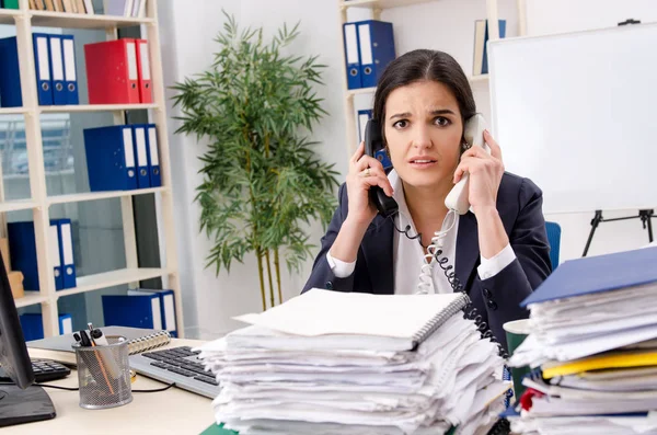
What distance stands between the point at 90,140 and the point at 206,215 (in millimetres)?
707

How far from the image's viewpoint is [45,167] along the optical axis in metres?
4.37

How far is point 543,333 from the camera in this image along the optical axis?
860 millimetres

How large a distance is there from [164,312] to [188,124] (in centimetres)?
99

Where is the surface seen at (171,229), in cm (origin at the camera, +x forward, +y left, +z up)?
(447, 81, -6)

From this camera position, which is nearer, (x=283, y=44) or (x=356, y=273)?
(x=356, y=273)

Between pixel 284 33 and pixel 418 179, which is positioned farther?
pixel 284 33

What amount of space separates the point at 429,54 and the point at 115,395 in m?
1.06

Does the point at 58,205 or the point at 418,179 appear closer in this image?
the point at 418,179

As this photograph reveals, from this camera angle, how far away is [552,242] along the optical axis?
2.25m

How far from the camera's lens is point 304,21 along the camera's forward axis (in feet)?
15.6

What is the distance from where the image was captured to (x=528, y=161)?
349 centimetres

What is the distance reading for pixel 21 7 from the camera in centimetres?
373

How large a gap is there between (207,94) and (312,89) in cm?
58

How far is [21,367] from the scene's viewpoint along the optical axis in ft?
4.54

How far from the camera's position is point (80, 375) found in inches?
59.4

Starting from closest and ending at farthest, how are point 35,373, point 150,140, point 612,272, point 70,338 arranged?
1. point 612,272
2. point 35,373
3. point 70,338
4. point 150,140

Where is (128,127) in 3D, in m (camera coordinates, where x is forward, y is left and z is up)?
(4.21, 0.97, 0.43)

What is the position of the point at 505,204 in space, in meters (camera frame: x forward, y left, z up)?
(1.95, -0.40, 0.03)

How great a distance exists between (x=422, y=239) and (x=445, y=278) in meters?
0.12

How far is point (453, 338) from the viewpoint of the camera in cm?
106

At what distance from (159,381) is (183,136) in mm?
3155

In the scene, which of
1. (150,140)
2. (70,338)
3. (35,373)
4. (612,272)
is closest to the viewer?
(612,272)
